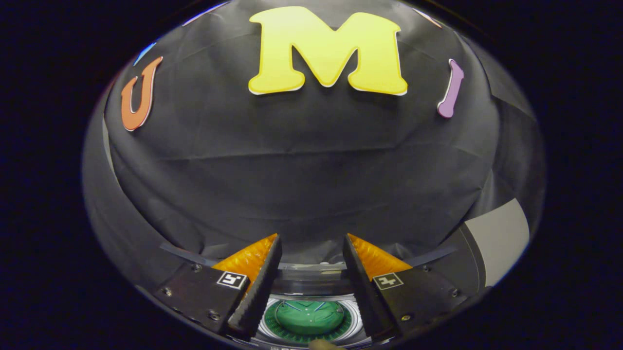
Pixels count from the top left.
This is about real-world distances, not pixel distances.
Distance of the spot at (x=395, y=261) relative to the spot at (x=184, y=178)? Estimated: 58.1 cm.
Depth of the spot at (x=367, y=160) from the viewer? Estimated at 41.1 cm.
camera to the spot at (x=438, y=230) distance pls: It's 62.2 cm away.
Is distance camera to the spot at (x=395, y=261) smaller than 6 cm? No.
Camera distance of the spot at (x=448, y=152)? It's about 42.0 cm away.
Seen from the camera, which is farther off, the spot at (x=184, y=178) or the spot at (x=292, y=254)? The spot at (x=292, y=254) is the more distant one.
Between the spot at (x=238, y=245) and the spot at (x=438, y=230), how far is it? They're about 109.9 cm apart.
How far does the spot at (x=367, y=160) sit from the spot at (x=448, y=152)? Roughly 36.5 cm in a straight line.
